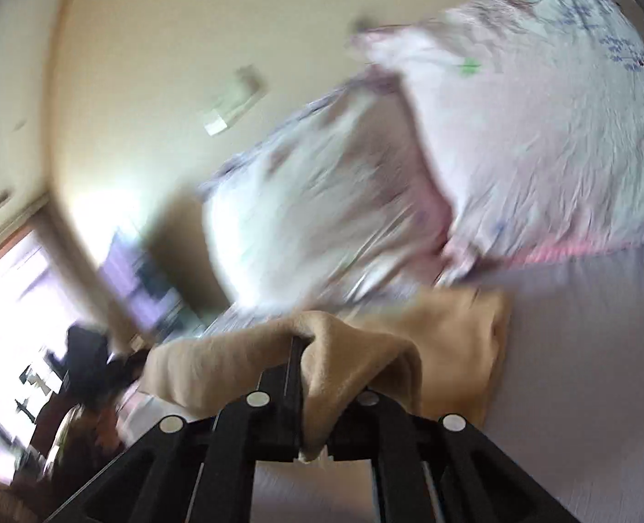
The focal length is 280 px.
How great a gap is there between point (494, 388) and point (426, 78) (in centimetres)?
35.5

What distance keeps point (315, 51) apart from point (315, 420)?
2.023 ft

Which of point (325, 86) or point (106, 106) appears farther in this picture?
point (106, 106)

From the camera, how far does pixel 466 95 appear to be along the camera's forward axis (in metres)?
0.25

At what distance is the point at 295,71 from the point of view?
1.641 feet

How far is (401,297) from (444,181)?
174mm

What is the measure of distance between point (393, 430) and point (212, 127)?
0.79 metres

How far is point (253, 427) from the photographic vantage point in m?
0.07

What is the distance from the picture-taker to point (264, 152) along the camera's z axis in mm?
473

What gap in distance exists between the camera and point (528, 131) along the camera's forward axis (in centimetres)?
20.8

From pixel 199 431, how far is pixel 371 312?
35.1 cm

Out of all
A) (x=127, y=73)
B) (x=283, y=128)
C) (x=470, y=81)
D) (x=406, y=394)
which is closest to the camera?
(x=406, y=394)

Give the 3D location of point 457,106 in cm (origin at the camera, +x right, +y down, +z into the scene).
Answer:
(15.7, -18.1, 26.3)

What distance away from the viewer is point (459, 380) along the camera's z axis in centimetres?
21.3

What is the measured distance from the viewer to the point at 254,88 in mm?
558

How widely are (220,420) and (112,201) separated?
58.38 inches

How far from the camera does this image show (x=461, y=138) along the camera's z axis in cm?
27.4

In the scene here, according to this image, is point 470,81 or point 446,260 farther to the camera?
point 446,260

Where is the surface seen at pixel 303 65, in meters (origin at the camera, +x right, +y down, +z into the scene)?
(-0.034, -0.413, 0.485)

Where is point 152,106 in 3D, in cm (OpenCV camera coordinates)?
(-55.5, -52.9, 71.0)

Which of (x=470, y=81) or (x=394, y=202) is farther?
(x=394, y=202)

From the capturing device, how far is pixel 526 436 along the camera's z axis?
139mm

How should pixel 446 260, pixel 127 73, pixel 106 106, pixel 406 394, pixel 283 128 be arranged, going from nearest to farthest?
pixel 406 394 → pixel 446 260 → pixel 283 128 → pixel 127 73 → pixel 106 106
